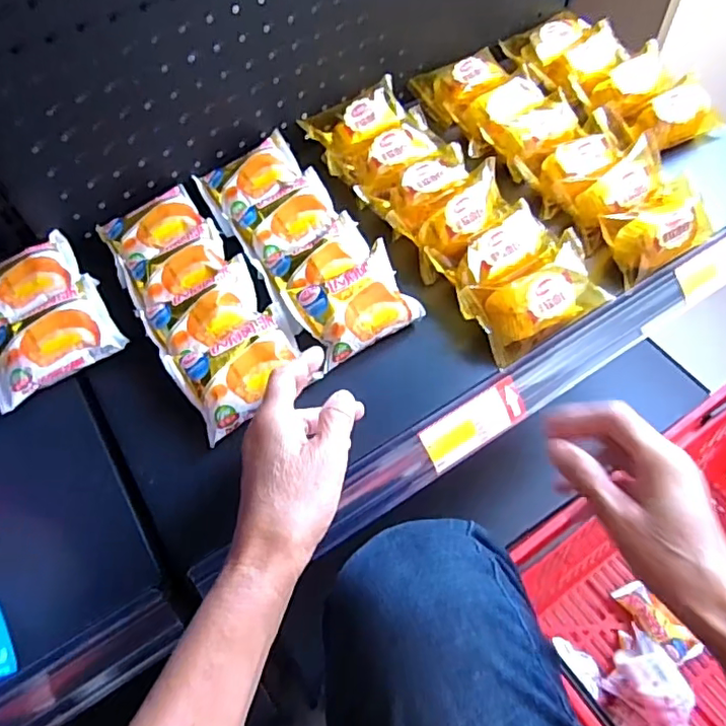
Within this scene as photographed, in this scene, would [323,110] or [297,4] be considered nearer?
[297,4]

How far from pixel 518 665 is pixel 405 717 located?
7.1 cm

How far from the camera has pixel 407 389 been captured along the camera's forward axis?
0.487m

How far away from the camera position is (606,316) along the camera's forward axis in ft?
1.669

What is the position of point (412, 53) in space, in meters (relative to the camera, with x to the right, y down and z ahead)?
(0.053, -0.335, 0.631)

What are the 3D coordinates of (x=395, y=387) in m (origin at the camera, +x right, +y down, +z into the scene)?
(0.028, 0.021, 0.488)

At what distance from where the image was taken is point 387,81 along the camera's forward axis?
24.80 inches

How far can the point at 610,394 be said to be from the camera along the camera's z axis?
0.889 m

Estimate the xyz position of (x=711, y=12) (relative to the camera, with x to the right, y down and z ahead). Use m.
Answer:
(0.590, -0.594, 0.988)

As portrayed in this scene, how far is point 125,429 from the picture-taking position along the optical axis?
18.56 inches

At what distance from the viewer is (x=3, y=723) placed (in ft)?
1.232

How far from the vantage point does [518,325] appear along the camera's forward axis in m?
0.475

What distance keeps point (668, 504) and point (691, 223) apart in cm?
28.4

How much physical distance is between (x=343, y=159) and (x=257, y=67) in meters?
0.116

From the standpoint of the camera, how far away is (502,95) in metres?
0.597

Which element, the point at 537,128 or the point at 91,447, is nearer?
the point at 91,447

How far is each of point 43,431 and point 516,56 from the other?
2.077 ft

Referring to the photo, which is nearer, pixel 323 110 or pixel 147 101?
pixel 147 101

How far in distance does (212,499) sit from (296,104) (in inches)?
15.92

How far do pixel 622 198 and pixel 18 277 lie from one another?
54.3 cm

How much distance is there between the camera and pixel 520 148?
57.0cm

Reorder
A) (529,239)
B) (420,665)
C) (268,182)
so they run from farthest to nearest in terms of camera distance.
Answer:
(268,182)
(529,239)
(420,665)

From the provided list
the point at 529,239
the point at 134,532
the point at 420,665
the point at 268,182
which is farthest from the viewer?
the point at 268,182
